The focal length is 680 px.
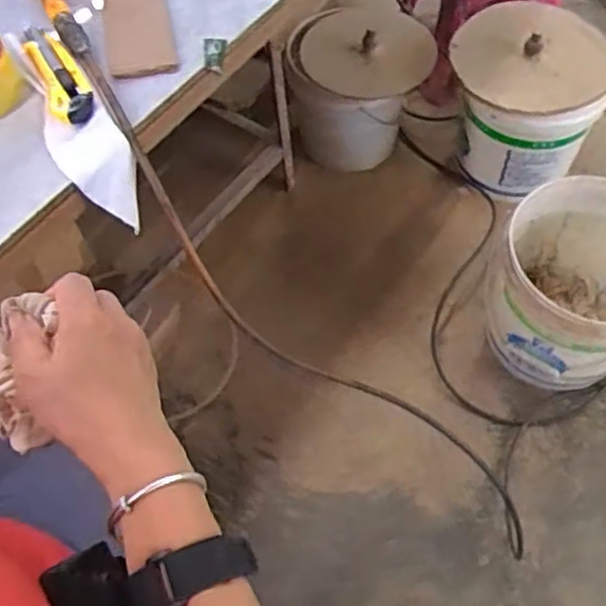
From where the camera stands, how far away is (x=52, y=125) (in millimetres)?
645

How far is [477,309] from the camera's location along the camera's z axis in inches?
54.88

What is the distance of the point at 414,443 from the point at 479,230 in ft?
1.653

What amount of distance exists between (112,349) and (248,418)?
913 mm

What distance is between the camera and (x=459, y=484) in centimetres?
119.8

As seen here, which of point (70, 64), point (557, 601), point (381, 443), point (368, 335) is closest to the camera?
point (70, 64)

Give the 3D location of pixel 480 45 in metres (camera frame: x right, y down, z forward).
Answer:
(0.355, -0.513, 1.351)

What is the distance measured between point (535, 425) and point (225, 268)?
70.7 cm

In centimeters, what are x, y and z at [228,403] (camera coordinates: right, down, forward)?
(-13.8, 18.9, 128.4)

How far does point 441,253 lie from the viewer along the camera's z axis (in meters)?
1.458

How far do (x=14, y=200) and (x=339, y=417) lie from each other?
79.5 centimetres

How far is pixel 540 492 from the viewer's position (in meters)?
1.177

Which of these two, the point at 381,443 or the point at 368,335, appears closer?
the point at 381,443

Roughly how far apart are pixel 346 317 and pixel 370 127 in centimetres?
40.7

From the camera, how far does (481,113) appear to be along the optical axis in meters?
1.327

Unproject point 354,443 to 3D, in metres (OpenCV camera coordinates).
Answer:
(0.095, 0.259, 1.251)

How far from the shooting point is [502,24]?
4.520 ft

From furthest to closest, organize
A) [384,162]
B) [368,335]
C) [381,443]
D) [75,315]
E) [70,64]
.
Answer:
[384,162] > [368,335] > [381,443] > [70,64] > [75,315]

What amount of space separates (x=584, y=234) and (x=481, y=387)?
14.69 inches

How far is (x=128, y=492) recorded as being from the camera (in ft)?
1.140

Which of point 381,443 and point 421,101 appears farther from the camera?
point 421,101

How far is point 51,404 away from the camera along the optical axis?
0.370 metres

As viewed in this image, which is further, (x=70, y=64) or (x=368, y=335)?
(x=368, y=335)
